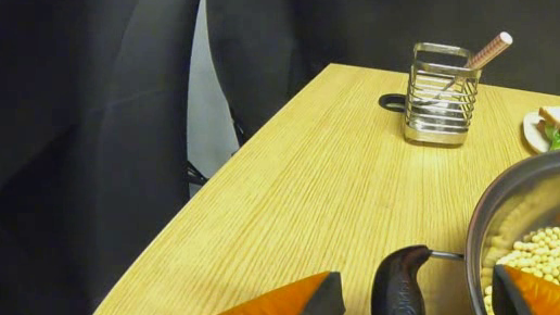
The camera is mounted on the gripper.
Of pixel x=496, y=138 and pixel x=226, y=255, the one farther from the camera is pixel x=496, y=138.
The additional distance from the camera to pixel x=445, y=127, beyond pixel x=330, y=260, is 10.3 cm.
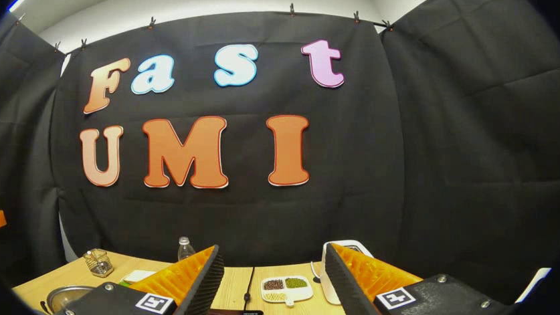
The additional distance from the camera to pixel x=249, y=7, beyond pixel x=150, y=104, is 12.4 cm.
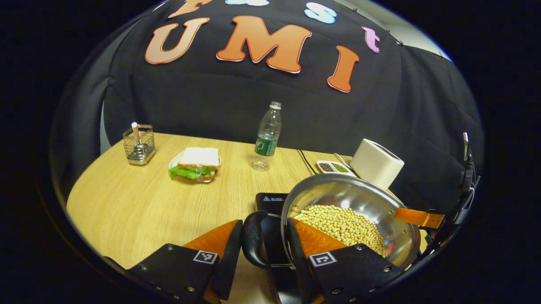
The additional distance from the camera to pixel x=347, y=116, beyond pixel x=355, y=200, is 35.9 cm.
